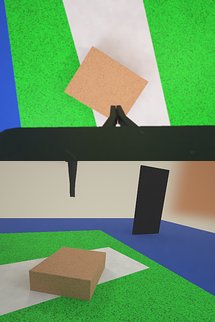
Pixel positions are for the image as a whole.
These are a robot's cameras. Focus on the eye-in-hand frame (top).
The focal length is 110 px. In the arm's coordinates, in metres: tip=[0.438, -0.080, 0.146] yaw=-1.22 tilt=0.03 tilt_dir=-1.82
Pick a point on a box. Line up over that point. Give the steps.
Box: at (105, 83)
Spot straight below the gripper: (110, 85)
Gap right in the picture ≈ -0.013 m
Gap up in the picture ≈ 0.004 m
Picture right, in the arm's axes = (cos(yaw), sin(yaw)) = (cos(-1.22), sin(-1.22)) = (0.344, -0.939)
Picture up, in the arm's axes = (-sin(yaw), cos(yaw)) = (0.939, 0.344)
Move = gap right × picture right + gap up × picture up = -0.013 × (0.344, -0.939) + 0.004 × (0.939, 0.344) = (-0.001, 0.014) m
Target = tip + move = (0.438, -0.080) + (-0.001, 0.014) = (0.437, -0.066) m
Distance to move = √((-0.001)² + 0.014²) = 0.014 m
Already lined up (within 0.02 m)? 0.014 < 0.02, so yes
